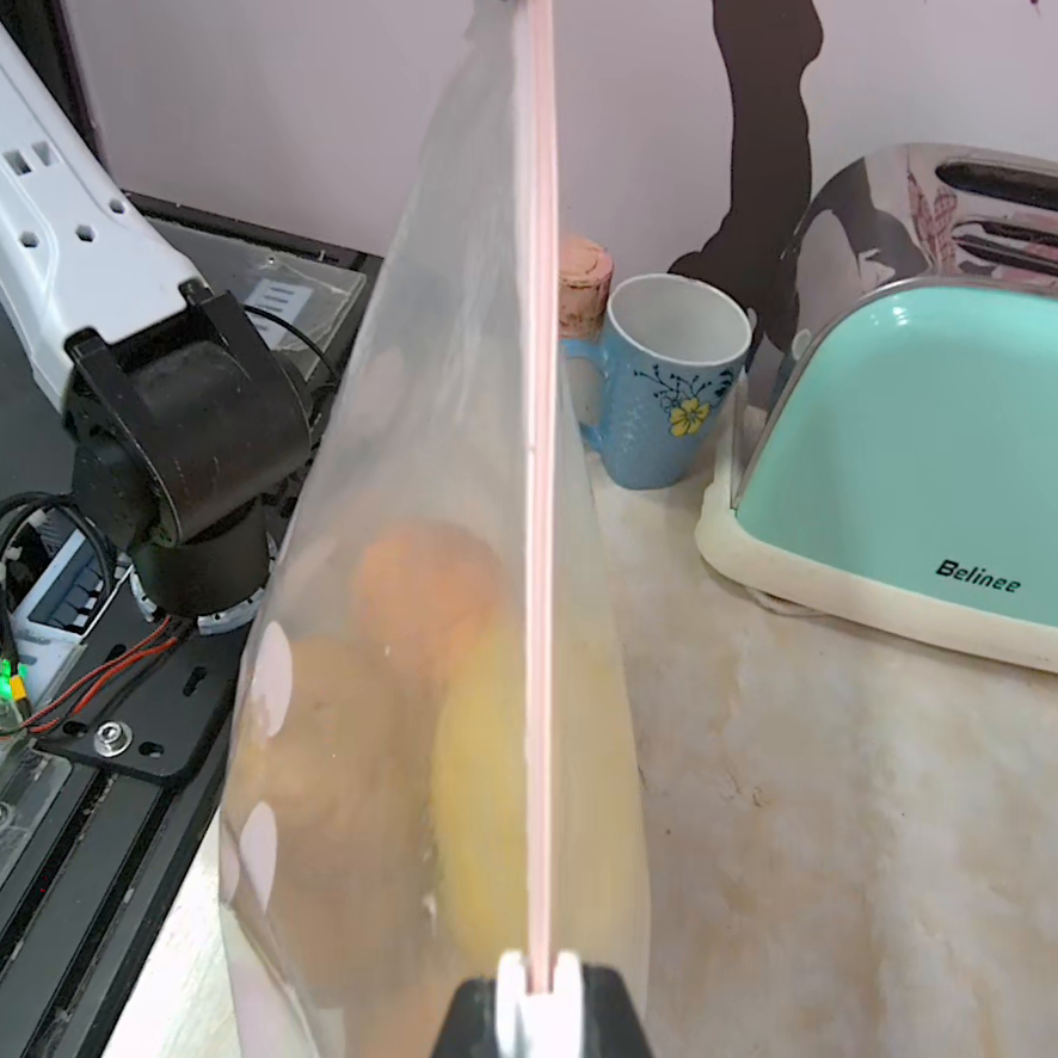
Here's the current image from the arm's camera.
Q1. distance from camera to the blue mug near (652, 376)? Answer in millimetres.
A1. Around 433 millimetres.

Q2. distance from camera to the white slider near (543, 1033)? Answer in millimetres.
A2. Around 83 millimetres.

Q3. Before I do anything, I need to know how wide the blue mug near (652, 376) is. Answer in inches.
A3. I'd say 2.7 inches.

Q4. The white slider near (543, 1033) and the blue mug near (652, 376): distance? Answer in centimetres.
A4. roughly 38.2 centimetres

